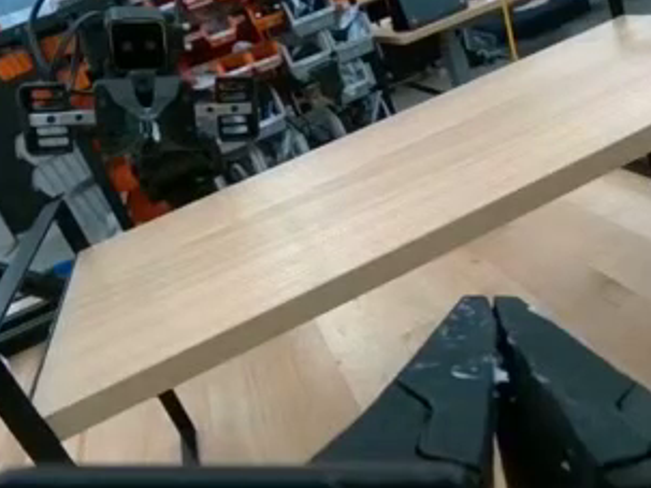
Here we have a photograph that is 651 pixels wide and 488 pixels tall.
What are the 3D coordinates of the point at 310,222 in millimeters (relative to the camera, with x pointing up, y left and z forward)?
(11, 6, 338)

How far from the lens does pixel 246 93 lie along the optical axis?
611 millimetres

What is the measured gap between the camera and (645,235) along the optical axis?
482 millimetres

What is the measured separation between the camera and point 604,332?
16.01 inches

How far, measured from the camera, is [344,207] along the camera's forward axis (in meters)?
0.338

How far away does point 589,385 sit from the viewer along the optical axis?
0.232 feet

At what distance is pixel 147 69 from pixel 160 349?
0.387 metres

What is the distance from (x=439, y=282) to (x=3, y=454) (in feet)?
1.193

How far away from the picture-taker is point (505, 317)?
93 millimetres

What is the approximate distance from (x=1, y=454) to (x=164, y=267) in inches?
12.55

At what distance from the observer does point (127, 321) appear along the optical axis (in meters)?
0.313

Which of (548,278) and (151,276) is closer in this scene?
(151,276)

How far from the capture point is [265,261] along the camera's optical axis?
1.029 feet

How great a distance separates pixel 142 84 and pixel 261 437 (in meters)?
0.303

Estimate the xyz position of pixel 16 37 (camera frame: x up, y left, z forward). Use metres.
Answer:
(0.739, 1.089, 2.585)

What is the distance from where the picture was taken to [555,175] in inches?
10.96

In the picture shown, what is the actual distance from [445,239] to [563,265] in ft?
0.825

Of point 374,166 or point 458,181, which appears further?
point 374,166

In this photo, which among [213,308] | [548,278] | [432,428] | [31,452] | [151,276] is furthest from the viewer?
[548,278]

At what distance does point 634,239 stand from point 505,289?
102mm

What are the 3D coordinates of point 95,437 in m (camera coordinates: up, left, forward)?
(-0.143, 0.168, 0.549)

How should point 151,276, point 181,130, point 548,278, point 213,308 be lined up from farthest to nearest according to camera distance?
1. point 181,130
2. point 548,278
3. point 151,276
4. point 213,308
